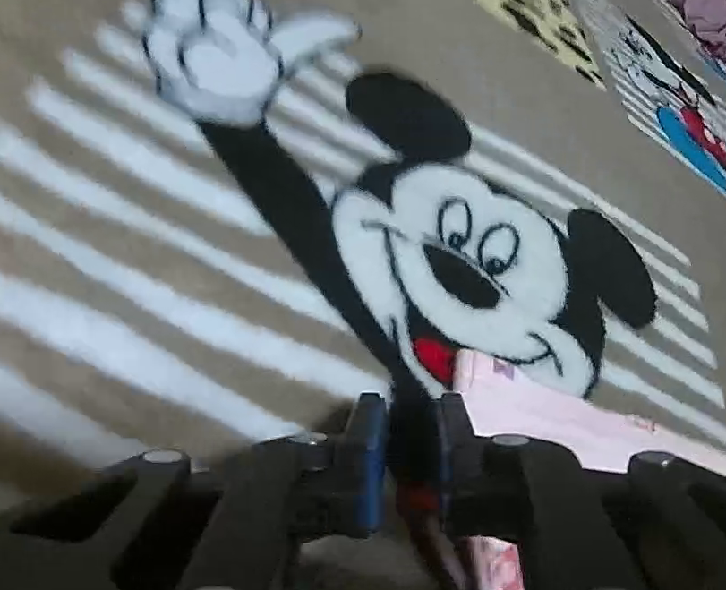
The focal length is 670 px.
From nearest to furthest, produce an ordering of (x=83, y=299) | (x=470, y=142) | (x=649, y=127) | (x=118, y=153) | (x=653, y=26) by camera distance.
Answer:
(x=83, y=299) < (x=118, y=153) < (x=470, y=142) < (x=649, y=127) < (x=653, y=26)

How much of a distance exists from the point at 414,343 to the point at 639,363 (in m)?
0.113

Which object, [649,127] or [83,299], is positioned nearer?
[83,299]

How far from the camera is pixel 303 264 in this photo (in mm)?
191

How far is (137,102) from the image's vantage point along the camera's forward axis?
0.191 metres

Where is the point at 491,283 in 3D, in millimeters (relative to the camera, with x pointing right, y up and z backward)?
(45, 4, -232)

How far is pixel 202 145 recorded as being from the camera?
0.645 ft

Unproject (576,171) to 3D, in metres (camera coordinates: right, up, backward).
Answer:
(0.110, 0.064, -0.331)

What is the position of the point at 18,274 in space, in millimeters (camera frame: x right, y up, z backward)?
(-79, 4, -138)

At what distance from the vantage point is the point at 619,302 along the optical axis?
0.889 ft

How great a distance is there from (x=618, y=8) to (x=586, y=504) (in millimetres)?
775

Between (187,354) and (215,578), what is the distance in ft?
0.298

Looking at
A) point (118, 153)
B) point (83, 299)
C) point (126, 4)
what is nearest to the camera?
point (83, 299)

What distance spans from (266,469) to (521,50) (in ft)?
1.242

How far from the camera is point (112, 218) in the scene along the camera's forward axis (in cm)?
16.3

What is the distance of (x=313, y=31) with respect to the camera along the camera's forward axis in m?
0.275

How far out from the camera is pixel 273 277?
181 millimetres

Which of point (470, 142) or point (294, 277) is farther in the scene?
point (470, 142)

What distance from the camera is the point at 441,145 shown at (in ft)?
0.895

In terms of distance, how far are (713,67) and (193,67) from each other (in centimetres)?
94.3

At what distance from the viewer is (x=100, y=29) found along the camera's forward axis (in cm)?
20.1

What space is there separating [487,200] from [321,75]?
0.084 metres
